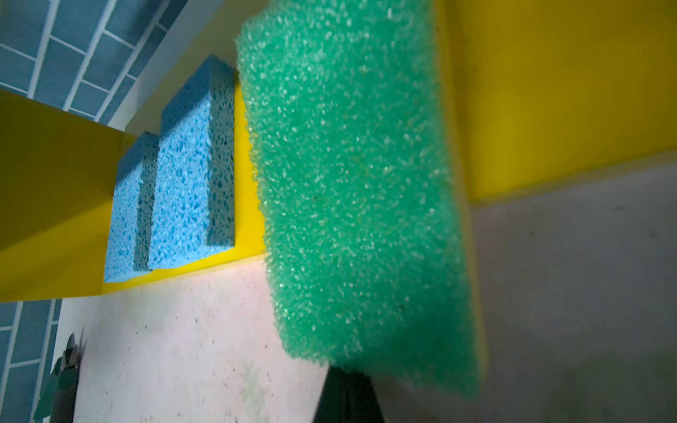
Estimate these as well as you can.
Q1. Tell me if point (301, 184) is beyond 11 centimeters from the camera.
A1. nope

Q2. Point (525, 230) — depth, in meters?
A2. Approximately 0.073 meters.

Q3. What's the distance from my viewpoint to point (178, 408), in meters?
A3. 0.169 meters.

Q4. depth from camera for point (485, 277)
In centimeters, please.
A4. Somewhere near 7.7 centimeters.

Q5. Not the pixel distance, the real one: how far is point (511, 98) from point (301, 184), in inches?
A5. They're about 2.6 inches apart.

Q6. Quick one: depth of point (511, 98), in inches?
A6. About 2.7 inches from the camera.

